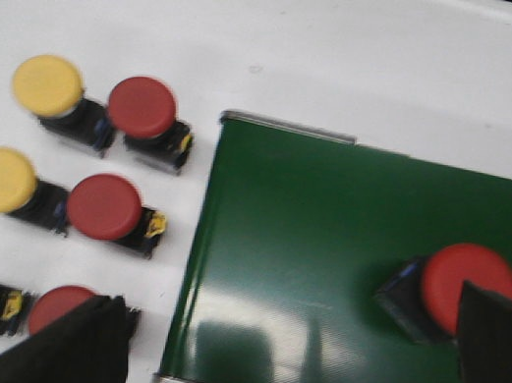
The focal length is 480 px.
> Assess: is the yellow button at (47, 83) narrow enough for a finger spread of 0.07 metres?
Yep.
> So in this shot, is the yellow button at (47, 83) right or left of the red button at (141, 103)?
Left.
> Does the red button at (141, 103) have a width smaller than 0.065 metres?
Yep.
